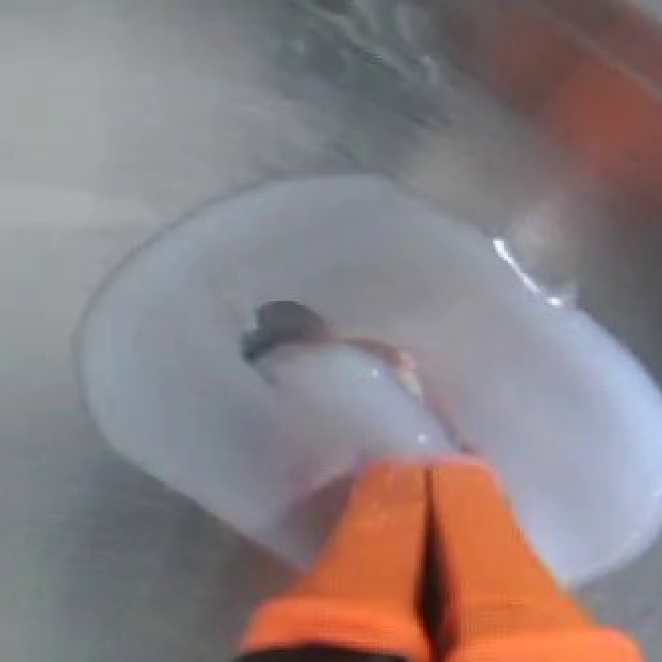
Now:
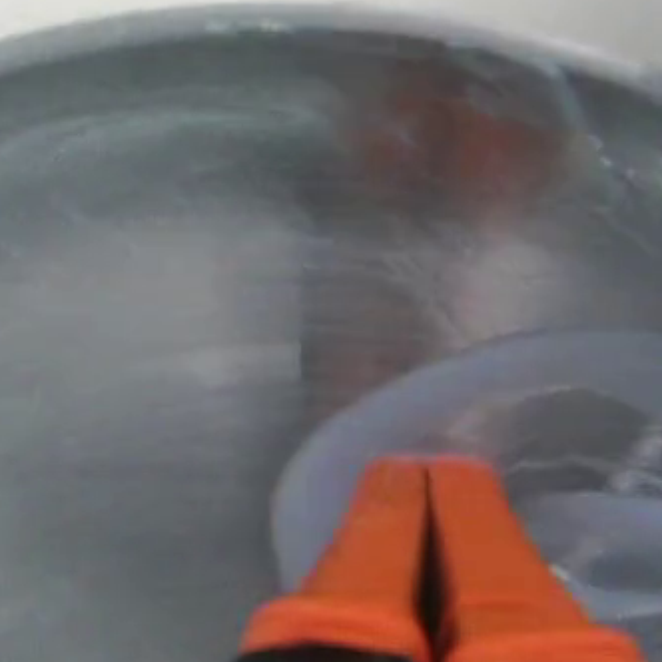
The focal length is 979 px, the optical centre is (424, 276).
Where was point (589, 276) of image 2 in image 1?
[316, 95]
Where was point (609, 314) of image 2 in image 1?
[342, 140]
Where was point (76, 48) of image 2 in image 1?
out of view
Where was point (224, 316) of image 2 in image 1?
out of view
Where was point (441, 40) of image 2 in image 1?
out of view
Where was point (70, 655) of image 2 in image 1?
out of view
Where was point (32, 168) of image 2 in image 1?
out of view
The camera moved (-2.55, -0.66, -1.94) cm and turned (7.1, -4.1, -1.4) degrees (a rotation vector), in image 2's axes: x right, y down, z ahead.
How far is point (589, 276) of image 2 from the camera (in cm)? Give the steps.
In image 1: (316, 95)
Lens distortion: small
Without the rotation = (316, 95) rotated by (-7.1, 4.1, 1.4) degrees = (391, 217)
Parallax in x = 391 - 589 = -198 px
Pixels from centre = 391 - 424 = -33 px
Depth = (focal length * move right - pixels from centre * move ahead) / parallax = (979 * (-2.55) - (-33) * (-1.94)) / (-198) = (-2496.45 - 64.02) / (-198) = -2560.47 / (-198) = 12.9 cm
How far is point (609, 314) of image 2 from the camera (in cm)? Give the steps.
In image 1: (342, 140)
Lens distortion: small
Without the rotation = (342, 140) rotated by (-7.1, 4.1, 1.4) degrees = (415, 261)
Parallax in x = 415 - 609 = -194 px
Pixels from centre = 415 - 424 = -9 px
Depth = (focal length * move right - pixels from centre * move ahead) / parallax = (979 * (-2.55) - (-9) * (-1.94)) / (-194) = (-2496.45 - 17.46) / (-194) = -2513.91 / (-194) = 13.0 cm
